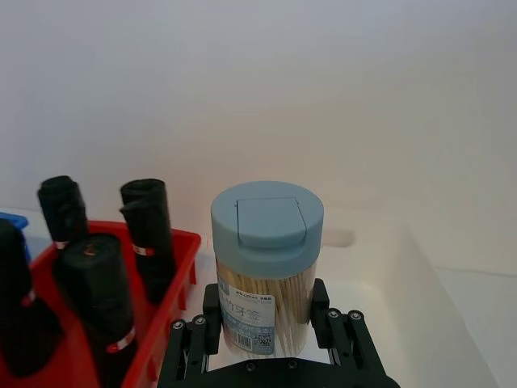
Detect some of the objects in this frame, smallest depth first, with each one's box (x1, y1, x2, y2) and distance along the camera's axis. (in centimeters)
- black plastic bag roll: [54, 234, 137, 388], 23.1 cm
- black plastic bag roll: [0, 219, 62, 377], 29.8 cm
- black plastic bag roll: [120, 179, 175, 303], 32.9 cm
- red plastic basket: [0, 221, 200, 388], 32.9 cm
- black plastic bag roll: [37, 175, 88, 249], 33.6 cm
- white plastic bin: [185, 209, 498, 388], 42.8 cm
- blue plastic basket: [0, 212, 31, 263], 42.9 cm

